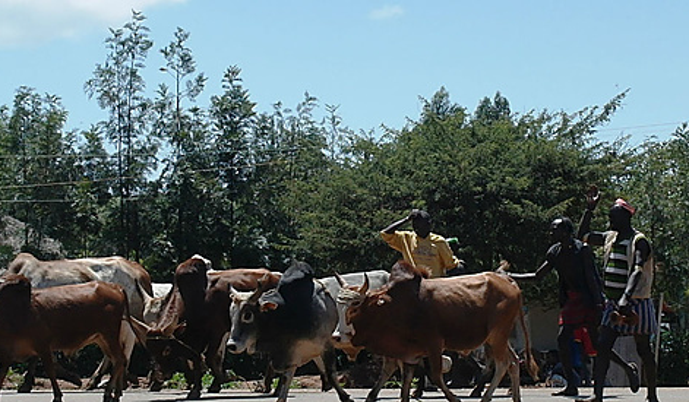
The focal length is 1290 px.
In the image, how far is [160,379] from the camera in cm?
1944

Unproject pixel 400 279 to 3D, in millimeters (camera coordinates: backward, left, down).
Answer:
(-13172, -567, 807)

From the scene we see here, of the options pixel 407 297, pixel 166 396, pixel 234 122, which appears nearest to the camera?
pixel 407 297

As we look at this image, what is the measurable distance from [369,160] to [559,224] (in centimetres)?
1985

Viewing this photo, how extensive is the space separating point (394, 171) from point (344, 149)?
3.63 meters

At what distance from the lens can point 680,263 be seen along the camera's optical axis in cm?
3449

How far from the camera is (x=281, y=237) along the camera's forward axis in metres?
35.3

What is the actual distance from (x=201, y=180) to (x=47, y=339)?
65.6 ft

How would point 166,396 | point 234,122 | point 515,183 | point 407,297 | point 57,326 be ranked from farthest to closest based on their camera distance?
point 234,122, point 515,183, point 166,396, point 57,326, point 407,297

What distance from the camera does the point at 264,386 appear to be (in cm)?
1964

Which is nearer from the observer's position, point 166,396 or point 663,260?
point 166,396

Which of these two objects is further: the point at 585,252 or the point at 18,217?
the point at 18,217

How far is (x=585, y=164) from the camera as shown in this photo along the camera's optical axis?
32342 mm

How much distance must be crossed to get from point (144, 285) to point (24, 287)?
5.94m

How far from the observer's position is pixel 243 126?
37.1m

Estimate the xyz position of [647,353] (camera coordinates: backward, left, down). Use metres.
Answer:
(-12.93, -3.01, 1.52)

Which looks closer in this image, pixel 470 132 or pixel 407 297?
pixel 407 297

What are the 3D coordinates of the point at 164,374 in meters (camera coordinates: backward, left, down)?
(-19.57, 2.76, 2.67)

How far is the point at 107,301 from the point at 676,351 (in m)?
17.7

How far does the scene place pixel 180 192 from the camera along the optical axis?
35193mm

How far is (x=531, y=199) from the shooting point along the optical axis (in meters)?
31.2

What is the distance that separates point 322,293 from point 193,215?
21.7 metres

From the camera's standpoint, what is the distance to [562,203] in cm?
3011
